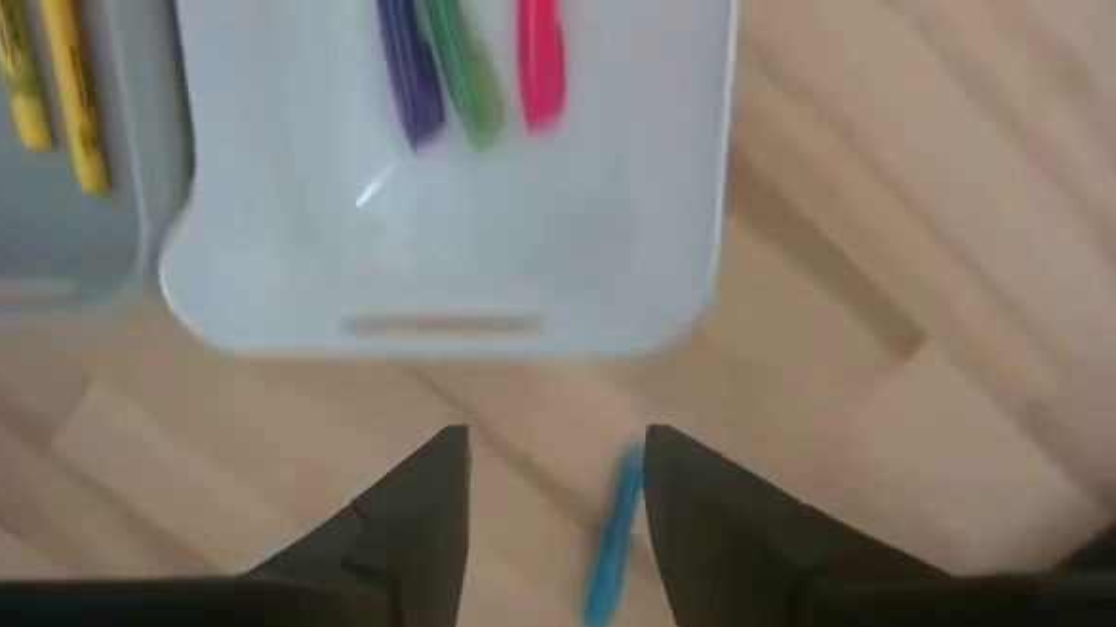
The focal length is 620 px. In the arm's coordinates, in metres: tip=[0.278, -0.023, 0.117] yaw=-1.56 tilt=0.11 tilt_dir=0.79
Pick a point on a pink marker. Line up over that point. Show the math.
Pink marker: at (539, 31)
Where the gripper would land: (560, 363)
Error right in the picture ≈ -0.008 m
Error up in the picture ≈ 0.092 m
Picture right, in the arm's axes = (cos(yaw), sin(yaw)) = (cos(-1.56), sin(-1.56)) = (0.011, -1.000)
Picture up, in the arm's axes = (-sin(yaw), cos(yaw)) = (1.000, 0.011)
Move = error right · picture right + error up · picture up = -0.008 · (0.011, -1.000) + 0.092 · (1.000, 0.011) = (0.092, 0.009) m
New position = tip + move = (0.278, -0.023) + (0.092, 0.009) = (0.370, -0.014) m
Distance to move = √(0.092² + 0.009²) = 0.092 m
Already lined up (within 0.02 m)? 0.092 ≥ 0.02, so no
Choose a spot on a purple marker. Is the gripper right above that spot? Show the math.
Purple marker: at (404, 44)
Where the gripper would land: (560, 363)
Error right in the picture ≈ -0.053 m
Error up in the picture ≈ 0.088 m
Picture right, in the arm's axes = (cos(yaw), sin(yaw)) = (cos(-1.56), sin(-1.56)) = (0.011, -1.000)
Picture up, in the arm's axes = (-sin(yaw), cos(yaw)) = (1.000, 0.011)
Move = error right · picture right + error up · picture up = -0.053 · (0.011, -1.000) + 0.088 · (1.000, 0.011) = (0.087, 0.054) m
New position = tip + move = (0.278, -0.023) + (0.087, 0.054) = (0.365, 0.031) m
Distance to move = √(0.087² + 0.054²) = 0.102 m
Lined up (within 0.02 m)? 0.102 ≥ 0.02, so no
